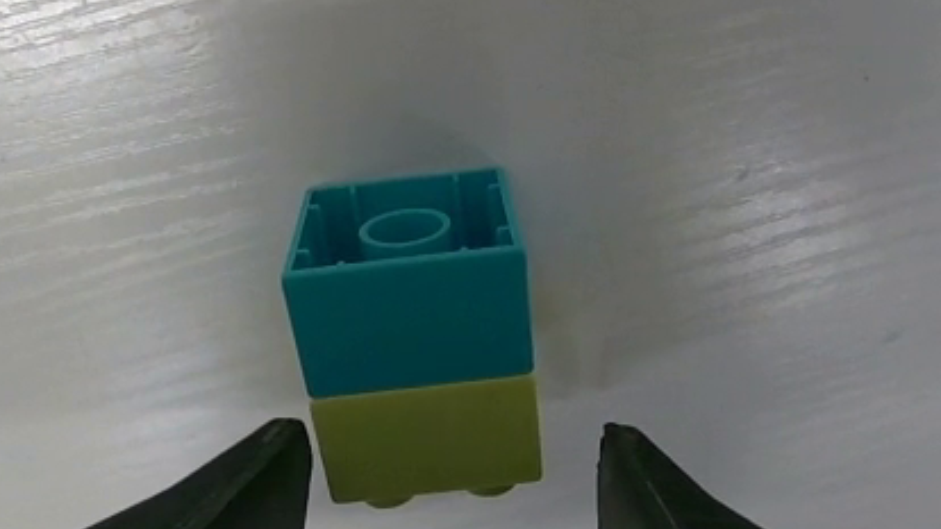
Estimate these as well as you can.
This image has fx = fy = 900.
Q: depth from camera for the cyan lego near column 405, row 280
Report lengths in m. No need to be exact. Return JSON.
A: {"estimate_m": 0.12}
